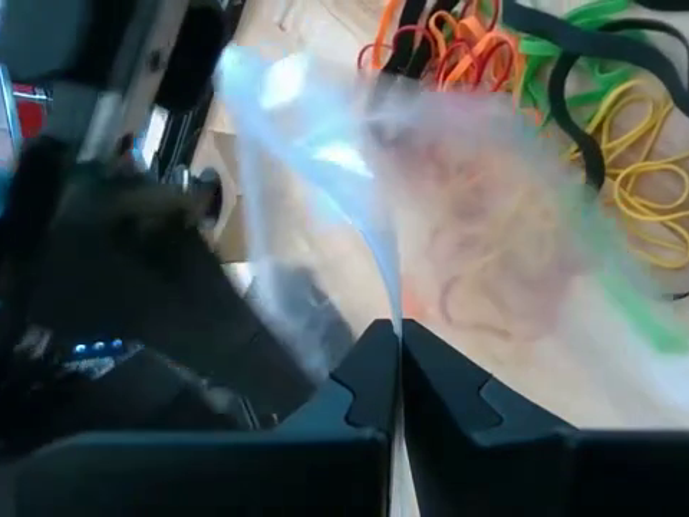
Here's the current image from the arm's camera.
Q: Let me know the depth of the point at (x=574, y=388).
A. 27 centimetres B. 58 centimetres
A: A
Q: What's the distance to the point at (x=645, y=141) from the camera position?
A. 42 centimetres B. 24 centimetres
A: B
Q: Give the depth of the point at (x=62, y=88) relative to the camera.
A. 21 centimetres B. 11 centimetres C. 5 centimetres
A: B
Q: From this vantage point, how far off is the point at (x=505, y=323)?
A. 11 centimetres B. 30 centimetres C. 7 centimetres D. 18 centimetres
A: B
